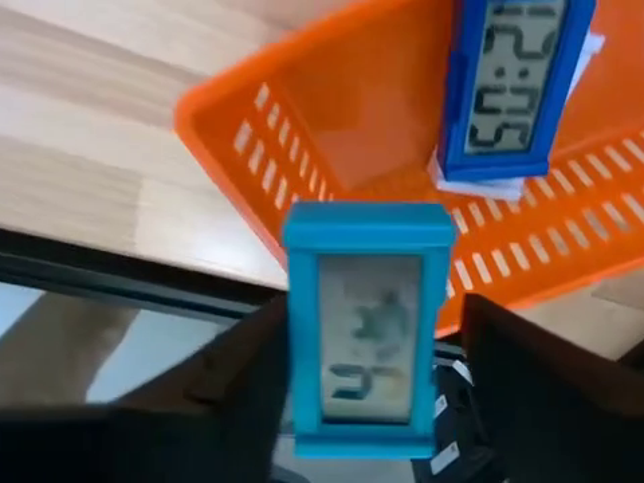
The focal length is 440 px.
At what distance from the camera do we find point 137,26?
0.14 metres

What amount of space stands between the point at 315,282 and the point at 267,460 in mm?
35

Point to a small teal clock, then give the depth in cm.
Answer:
(368,334), 9.4 cm

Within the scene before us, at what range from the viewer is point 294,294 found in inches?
3.56

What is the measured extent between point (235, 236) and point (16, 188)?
87 mm

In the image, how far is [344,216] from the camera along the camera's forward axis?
0.09 metres

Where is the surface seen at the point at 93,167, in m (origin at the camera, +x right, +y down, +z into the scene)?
(-0.089, -0.029, 0.173)

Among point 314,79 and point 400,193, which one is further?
point 400,193

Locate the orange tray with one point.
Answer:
[250, 134]

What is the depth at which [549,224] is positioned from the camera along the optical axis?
0.15 m

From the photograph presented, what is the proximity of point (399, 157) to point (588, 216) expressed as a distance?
7.2 cm

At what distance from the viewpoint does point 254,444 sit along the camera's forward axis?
0.244ft

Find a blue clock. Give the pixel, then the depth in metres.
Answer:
(519,81), 0.133 metres

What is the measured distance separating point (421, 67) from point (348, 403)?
11.3cm

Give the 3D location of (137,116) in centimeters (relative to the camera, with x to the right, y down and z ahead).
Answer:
(-6.7, -4.5, 16.0)

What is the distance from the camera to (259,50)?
0.480 ft

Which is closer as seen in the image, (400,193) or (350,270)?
(350,270)

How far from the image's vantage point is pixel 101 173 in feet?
0.57

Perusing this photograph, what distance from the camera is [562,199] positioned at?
15.8 cm

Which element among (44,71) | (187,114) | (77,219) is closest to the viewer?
(187,114)
